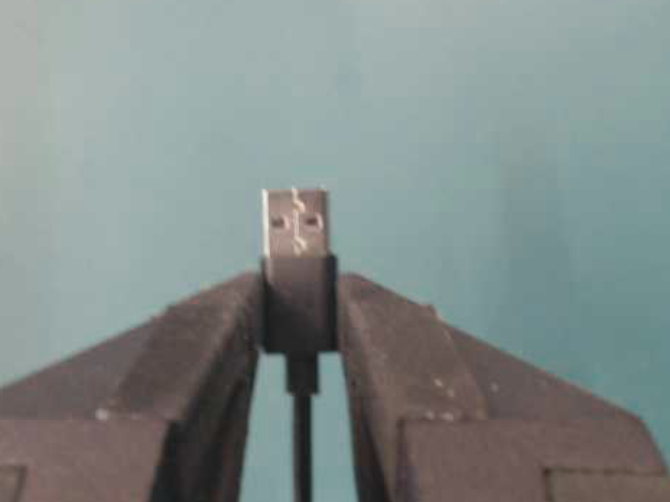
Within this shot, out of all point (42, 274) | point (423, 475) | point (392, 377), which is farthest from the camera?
point (42, 274)

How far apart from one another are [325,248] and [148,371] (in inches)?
2.73

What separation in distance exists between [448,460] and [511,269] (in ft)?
0.502

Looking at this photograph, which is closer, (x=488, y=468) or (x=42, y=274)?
(x=488, y=468)

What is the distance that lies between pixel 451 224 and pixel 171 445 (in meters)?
0.158

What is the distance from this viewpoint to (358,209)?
232mm

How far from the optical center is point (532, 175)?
234mm

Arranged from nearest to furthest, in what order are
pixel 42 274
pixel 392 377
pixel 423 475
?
pixel 423 475
pixel 392 377
pixel 42 274

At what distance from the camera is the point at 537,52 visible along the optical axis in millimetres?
243

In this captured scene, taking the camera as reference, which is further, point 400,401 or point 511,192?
point 511,192

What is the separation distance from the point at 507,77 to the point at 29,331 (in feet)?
0.441

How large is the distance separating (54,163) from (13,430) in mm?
168

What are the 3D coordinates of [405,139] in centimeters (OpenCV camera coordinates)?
(1.8, -2.8, 23.8)

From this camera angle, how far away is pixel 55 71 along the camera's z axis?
0.800 ft

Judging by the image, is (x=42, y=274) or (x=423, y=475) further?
(x=42, y=274)

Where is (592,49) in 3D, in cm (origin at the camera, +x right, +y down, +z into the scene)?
(6.5, -5.1, 24.3)

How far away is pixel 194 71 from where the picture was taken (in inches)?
9.63

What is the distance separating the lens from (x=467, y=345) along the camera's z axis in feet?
0.350

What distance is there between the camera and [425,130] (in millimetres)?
239

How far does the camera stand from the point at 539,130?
0.238 meters

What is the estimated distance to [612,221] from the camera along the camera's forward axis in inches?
9.04

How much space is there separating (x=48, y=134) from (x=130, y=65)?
28 millimetres

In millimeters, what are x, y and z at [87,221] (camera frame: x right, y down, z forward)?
(-61, -7, 231)
